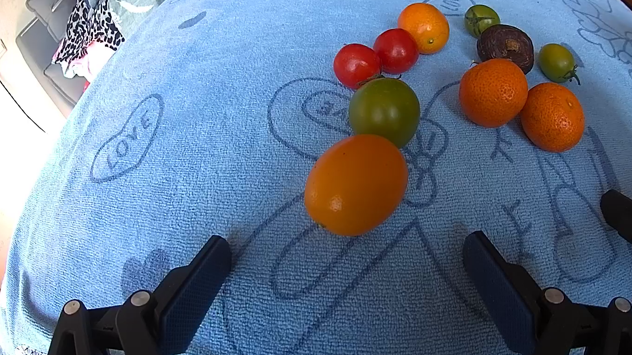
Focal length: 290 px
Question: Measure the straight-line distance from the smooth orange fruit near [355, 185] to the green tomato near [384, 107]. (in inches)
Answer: About 1.6 in, straight-line.

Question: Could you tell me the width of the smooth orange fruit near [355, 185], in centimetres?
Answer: Something like 3.4 cm.

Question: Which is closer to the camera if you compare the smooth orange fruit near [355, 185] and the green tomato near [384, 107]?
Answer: The smooth orange fruit, it seems.

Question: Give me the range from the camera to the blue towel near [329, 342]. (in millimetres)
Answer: That's 89 mm.

